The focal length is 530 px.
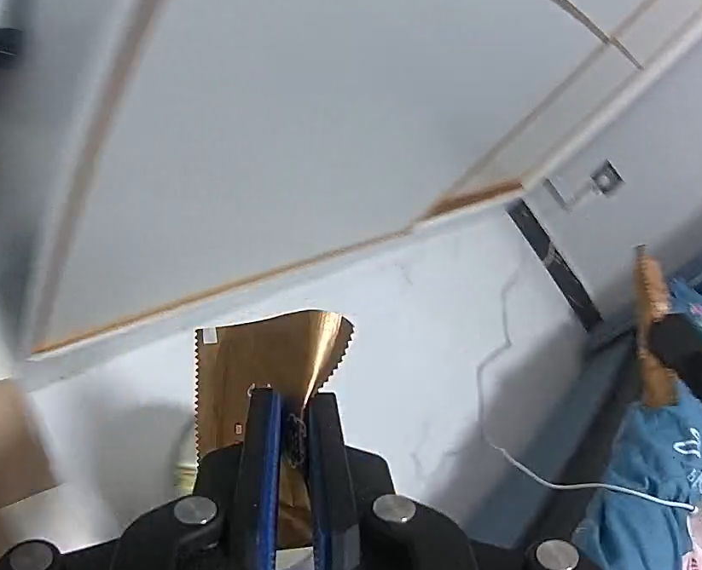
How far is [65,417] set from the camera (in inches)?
24.62

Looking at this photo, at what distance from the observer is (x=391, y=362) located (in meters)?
1.04

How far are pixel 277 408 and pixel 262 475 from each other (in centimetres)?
2.4

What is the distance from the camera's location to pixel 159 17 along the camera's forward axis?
0.24 meters

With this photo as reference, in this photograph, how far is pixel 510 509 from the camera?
2.733ft

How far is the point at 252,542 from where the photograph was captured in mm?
72

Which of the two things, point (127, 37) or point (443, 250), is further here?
point (443, 250)

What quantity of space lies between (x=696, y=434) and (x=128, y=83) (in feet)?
2.81

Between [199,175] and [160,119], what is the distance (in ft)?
0.33

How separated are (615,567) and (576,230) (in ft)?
4.32

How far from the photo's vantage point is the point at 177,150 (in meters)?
0.37

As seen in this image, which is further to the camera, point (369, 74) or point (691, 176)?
point (691, 176)

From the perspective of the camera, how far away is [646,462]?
65.9cm

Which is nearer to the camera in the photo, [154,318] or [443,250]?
[154,318]

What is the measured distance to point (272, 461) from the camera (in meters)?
0.09

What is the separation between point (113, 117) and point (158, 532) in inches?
11.28

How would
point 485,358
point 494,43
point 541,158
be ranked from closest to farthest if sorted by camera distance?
point 494,43 → point 485,358 → point 541,158

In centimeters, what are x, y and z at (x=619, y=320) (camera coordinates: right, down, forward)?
(84.7, 11.2, 149.5)

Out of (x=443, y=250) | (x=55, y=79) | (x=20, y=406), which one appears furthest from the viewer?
(x=443, y=250)

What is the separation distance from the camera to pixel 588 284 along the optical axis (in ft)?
5.43

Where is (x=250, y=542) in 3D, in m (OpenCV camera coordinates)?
(-0.014, 0.039, 0.072)

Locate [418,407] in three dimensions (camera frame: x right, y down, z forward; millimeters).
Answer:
(138, 245, 1028)

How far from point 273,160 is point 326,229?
1.006ft
